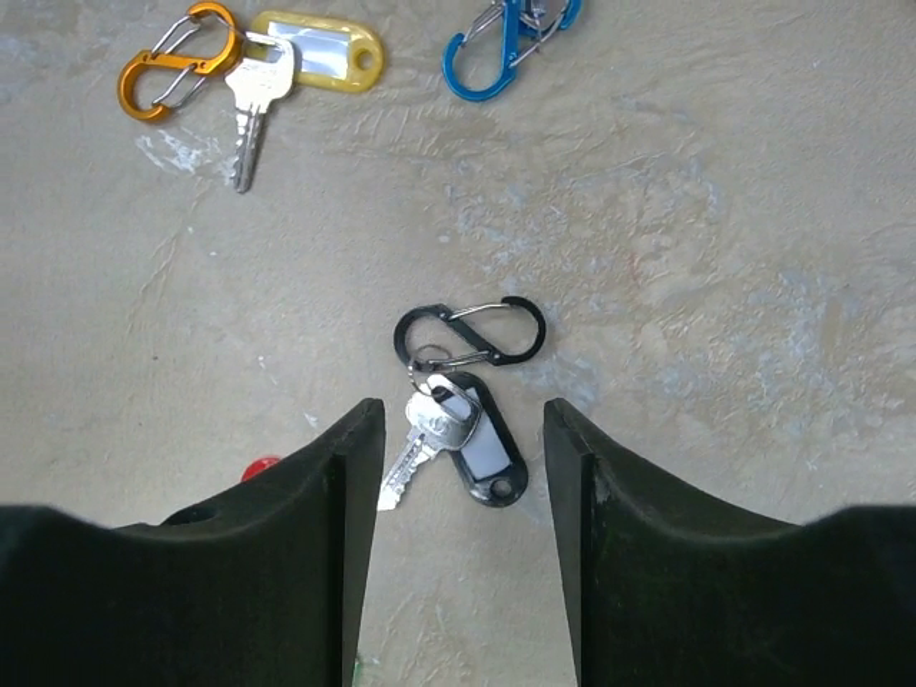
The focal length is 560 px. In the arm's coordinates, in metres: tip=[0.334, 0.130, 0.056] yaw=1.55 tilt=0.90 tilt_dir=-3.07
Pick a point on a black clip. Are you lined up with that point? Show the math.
Black clip: at (488, 354)
Spot straight below the gripper: (477, 398)
Gap right in the picture: about 0.005 m
Gap up in the picture: about 0.015 m
Picture right, in the arm's axes = (cos(yaw), sin(yaw)) = (cos(1.55), sin(1.55)) = (0.021, 1.000)
Picture up, in the arm's axes = (-sin(yaw), cos(yaw)) = (-1.000, 0.021)
Move = gap right * picture right + gap up * picture up = 0.005 * (0.021, 1.000) + 0.015 * (-1.000, 0.021) = (-0.015, 0.005) m
Goal = tip + move = (0.334, 0.130) + (-0.015, 0.005) = (0.319, 0.135) m
Distance to move = sqrt((-0.015)^2 + 0.005^2) = 0.016 m
Lined up (within 0.02 m)? 0.016 < 0.02, so yes
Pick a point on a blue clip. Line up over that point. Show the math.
Blue clip: at (520, 25)
Spot straight below the gripper: (477, 398)
Gap right in the picture: about 0.015 m
Gap up in the picture: about 0.122 m
Picture right, in the arm's axes = (cos(yaw), sin(yaw)) = (cos(1.55), sin(1.55)) = (0.021, 1.000)
Picture up, in the arm's axes = (-sin(yaw), cos(yaw)) = (-1.000, 0.021)
Move = gap right * picture right + gap up * picture up = 0.015 * (0.021, 1.000) + 0.122 * (-1.000, 0.021) = (-0.122, 0.018) m
Goal = tip + move = (0.334, 0.130) + (-0.122, 0.018) = (0.212, 0.148) m
Distance to move = sqrt((-0.122)^2 + 0.018^2) = 0.123 m
Lined up already (within 0.02 m)? 0.123 >= 0.02, so no
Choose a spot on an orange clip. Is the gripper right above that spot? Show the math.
Orange clip: at (158, 57)
Spot straight below the gripper: (477, 398)
Gap right in the picture: about -0.109 m
Gap up in the picture: about 0.118 m
Picture right, in the arm's axes = (cos(yaw), sin(yaw)) = (cos(1.55), sin(1.55)) = (0.021, 1.000)
Picture up, in the arm's axes = (-sin(yaw), cos(yaw)) = (-1.000, 0.021)
Move = gap right * picture right + gap up * picture up = -0.109 * (0.021, 1.000) + 0.118 * (-1.000, 0.021) = (-0.120, -0.107) m
Goal = tip + move = (0.334, 0.130) + (-0.120, -0.107) = (0.214, 0.023) m
Distance to move = sqrt((-0.120)^2 + (-0.107)^2) = 0.161 m
Lined up (within 0.02 m)? 0.161 >= 0.02, so no
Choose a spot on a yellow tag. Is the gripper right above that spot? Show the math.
Yellow tag: at (341, 56)
Spot straight below the gripper: (477, 398)
Gap right in the picture: about -0.045 m
Gap up in the picture: about 0.116 m
Picture right, in the arm's axes = (cos(yaw), sin(yaw)) = (cos(1.55), sin(1.55)) = (0.021, 1.000)
Picture up, in the arm's axes = (-sin(yaw), cos(yaw)) = (-1.000, 0.021)
Move = gap right * picture right + gap up * picture up = -0.045 * (0.021, 1.000) + 0.116 * (-1.000, 0.021) = (-0.117, -0.043) m
Goal = tip + move = (0.334, 0.130) + (-0.117, -0.043) = (0.217, 0.087) m
Distance to move = sqrt((-0.117)^2 + (-0.043)^2) = 0.125 m
Lined up (within 0.02 m)? 0.125 >= 0.02, so no
